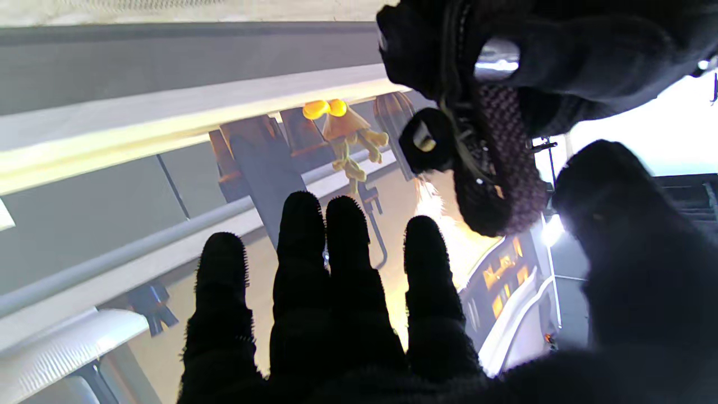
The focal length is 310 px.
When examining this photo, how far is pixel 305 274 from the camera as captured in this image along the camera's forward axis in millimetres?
107

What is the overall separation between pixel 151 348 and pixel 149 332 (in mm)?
17

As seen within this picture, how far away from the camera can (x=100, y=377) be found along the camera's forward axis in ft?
1.01

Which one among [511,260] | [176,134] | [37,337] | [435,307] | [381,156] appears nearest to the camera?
[435,307]

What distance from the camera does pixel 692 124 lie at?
2.90 m

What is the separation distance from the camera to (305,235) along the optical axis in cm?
11.4

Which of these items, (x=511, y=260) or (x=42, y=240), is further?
(x=511, y=260)

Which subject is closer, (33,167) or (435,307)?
(435,307)

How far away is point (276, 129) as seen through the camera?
0.47 meters

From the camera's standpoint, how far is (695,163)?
3304 mm

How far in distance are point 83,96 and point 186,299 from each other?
0.25m

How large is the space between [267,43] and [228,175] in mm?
223

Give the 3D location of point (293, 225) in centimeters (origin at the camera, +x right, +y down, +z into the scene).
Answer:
(-2.4, 0.9, 11.5)

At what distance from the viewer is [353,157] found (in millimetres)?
562

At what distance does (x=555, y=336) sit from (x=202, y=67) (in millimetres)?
1401

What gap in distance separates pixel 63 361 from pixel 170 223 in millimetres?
161

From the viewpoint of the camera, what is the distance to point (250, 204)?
428 mm

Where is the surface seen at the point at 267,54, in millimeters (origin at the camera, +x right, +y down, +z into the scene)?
(-141, -229, 473)

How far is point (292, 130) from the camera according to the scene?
0.48 metres

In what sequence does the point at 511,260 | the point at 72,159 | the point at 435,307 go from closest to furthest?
1. the point at 435,307
2. the point at 72,159
3. the point at 511,260

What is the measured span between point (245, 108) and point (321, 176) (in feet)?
0.51

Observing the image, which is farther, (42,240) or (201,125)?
(201,125)

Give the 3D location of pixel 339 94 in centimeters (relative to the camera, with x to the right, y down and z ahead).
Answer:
(-3.5, -19.5, 55.6)
